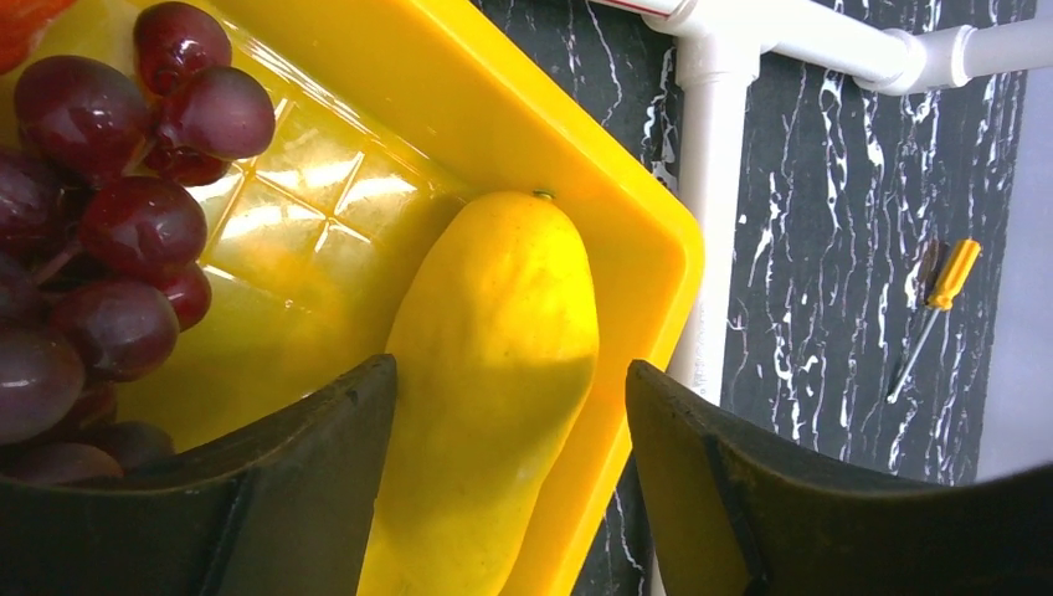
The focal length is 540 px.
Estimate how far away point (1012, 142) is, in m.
0.531
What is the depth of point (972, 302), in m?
0.537
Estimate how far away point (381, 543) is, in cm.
13.9
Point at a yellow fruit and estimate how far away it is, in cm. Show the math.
Location: (494, 332)
Endpoints: (399, 389), (579, 410)
Size in the image = √((579 − 399)² + (410 − 389)²) = 181 px
True size ≈ 4.7 cm
Distance = focal length × true size ÷ size in the image = 540 × 4.7 ÷ 181 = 14.0 cm
